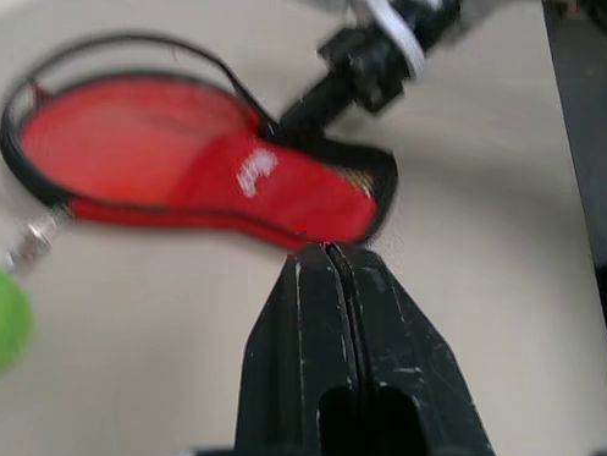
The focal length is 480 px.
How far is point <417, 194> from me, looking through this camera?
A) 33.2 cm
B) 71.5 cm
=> A) 33.2 cm
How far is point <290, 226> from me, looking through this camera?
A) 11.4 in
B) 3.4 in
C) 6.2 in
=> A) 11.4 in
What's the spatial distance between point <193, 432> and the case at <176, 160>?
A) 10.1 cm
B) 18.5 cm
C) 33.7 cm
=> B) 18.5 cm
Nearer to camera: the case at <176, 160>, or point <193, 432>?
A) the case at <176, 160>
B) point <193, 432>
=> B) point <193, 432>
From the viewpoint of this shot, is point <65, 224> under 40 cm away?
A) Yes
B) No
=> A) Yes
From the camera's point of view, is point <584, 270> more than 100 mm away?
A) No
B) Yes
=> B) Yes
